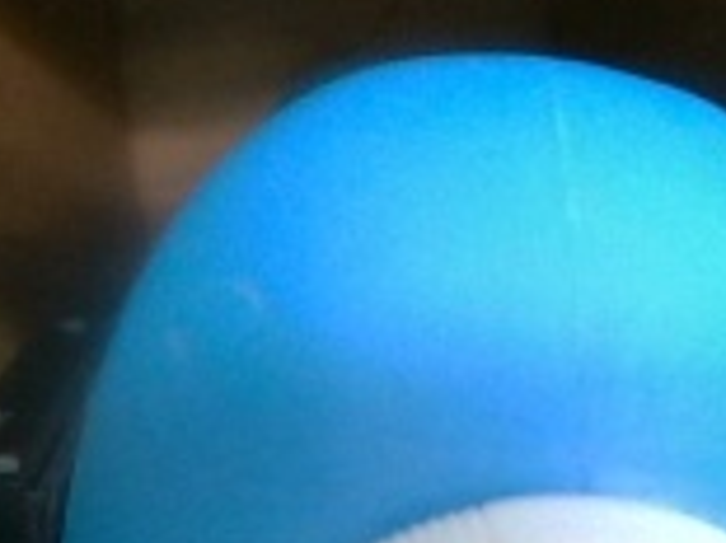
In this picture, how far from the camera is the rounded blue bottle at (498,325)? In cm, please. Digits only. 6.9
Between the spot at (217,531) and the spot at (114,175), which is at greater depth? spot at (114,175)
Measured from the camera, is the spot at (531,21) farther than the spot at (269,512)? (yes/no) Yes
In this photo, does the spot at (587,414) lie less than 3 centimeters from the point the shot was taken from? (yes/no) No
The spot at (259,11) or the spot at (489,344), which one's closer? spot at (489,344)
